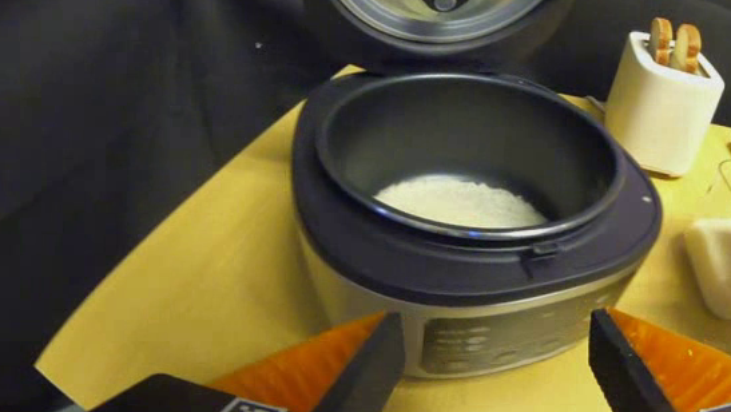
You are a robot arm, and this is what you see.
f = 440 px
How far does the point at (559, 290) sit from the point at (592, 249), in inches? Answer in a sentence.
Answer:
The Euclidean distance from the point at (592, 249) to the point at (559, 290) measures 1.3 inches.
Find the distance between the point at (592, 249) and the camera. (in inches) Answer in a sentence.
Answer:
The distance between the lens and the point at (592, 249) is 7.9 inches.
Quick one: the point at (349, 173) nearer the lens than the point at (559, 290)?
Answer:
nope
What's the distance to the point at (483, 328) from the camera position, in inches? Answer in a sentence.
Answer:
The z-distance from the camera to the point at (483, 328) is 8.1 inches.
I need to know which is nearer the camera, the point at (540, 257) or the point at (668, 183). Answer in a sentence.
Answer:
Looking at the point at (540, 257) and the point at (668, 183), the camera sits closer to the point at (540, 257).
